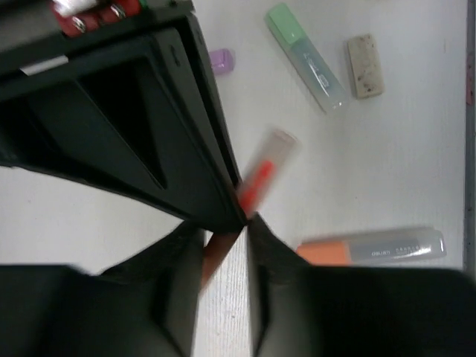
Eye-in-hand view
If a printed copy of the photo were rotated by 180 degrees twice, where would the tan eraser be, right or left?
Right
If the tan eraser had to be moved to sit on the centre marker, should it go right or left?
Left
